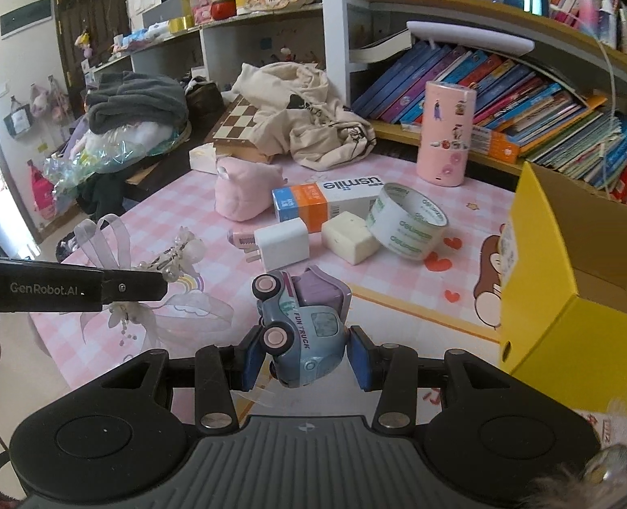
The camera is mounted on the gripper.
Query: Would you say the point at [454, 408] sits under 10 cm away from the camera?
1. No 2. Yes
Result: 2. Yes
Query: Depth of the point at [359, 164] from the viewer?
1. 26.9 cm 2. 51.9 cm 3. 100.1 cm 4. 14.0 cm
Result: 2. 51.9 cm
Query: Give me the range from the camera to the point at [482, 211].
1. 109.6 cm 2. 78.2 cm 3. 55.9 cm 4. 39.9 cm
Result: 4. 39.9 cm
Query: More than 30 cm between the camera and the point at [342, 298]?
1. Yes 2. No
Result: 2. No
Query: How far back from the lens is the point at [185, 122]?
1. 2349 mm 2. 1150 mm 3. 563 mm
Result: 3. 563 mm
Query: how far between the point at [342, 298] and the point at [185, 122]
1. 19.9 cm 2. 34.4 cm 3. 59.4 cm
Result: 3. 59.4 cm
